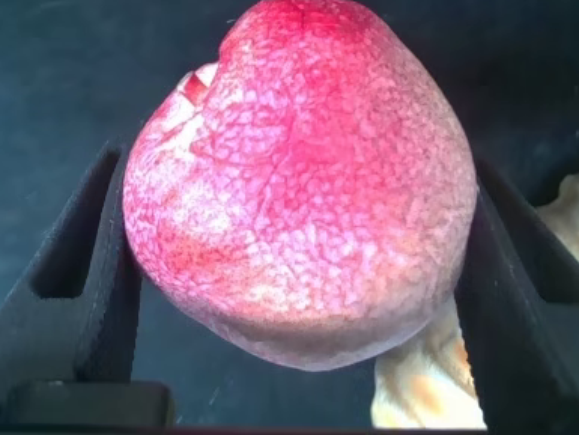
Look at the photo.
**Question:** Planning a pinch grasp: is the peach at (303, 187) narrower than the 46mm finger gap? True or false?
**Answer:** false

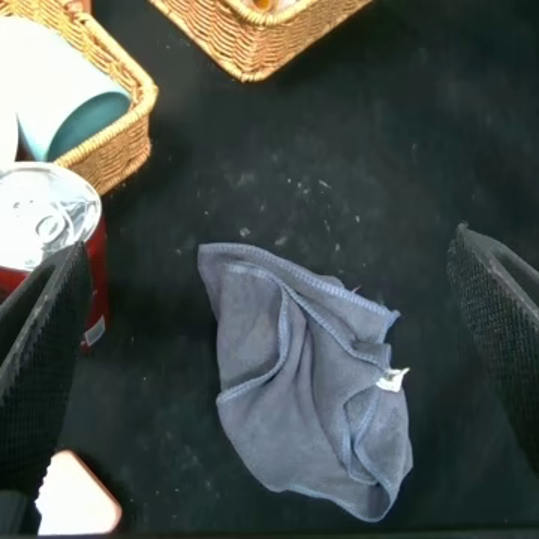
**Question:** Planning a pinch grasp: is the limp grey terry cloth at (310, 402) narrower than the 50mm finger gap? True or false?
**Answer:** false

